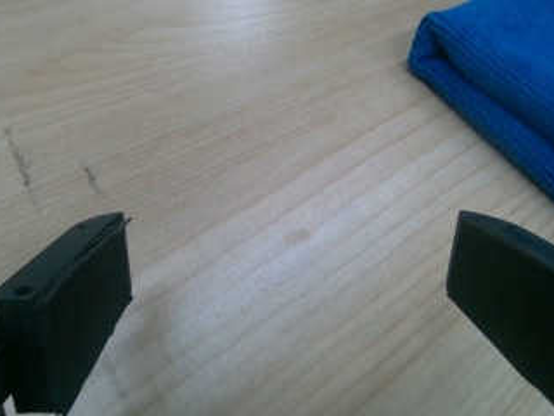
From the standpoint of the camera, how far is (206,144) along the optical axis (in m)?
0.150

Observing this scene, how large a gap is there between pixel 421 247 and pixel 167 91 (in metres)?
0.121

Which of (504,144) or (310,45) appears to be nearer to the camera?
(504,144)

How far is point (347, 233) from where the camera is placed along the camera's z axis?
14.1 cm

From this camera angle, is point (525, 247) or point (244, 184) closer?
point (525, 247)

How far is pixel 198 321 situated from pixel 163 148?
0.226 feet

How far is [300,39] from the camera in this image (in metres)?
0.185

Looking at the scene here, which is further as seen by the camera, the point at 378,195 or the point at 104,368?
the point at 378,195

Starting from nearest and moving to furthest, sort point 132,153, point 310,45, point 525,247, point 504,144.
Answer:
point 525,247 < point 132,153 < point 504,144 < point 310,45

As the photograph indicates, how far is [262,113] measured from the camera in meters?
0.161

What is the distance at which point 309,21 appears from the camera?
0.192 metres

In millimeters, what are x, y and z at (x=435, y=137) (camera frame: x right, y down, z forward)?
(68, -30, 168)

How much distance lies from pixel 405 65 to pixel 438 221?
83 millimetres

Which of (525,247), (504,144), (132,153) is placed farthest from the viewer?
(504,144)

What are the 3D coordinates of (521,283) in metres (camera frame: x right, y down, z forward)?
(0.048, 0.015, 0.077)

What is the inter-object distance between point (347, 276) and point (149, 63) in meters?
0.125

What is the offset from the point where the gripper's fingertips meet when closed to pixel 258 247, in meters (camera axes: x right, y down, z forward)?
(-0.007, 0.006, 0.019)

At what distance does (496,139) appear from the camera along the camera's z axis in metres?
0.166

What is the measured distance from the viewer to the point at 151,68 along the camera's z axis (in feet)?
0.539

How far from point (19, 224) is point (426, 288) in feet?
0.473

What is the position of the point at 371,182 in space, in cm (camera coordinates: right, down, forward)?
(3.7, -1.0, 15.3)

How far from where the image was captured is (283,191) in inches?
5.71

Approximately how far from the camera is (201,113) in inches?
6.16

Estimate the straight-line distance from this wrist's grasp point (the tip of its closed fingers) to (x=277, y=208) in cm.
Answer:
2.8

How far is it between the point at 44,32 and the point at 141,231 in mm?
114

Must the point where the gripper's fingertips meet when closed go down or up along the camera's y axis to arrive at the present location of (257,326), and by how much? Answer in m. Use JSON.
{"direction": "down", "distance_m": 0.031}

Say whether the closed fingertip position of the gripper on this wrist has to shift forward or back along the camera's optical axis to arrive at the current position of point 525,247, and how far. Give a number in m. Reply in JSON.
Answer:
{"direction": "back", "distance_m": 0.036}
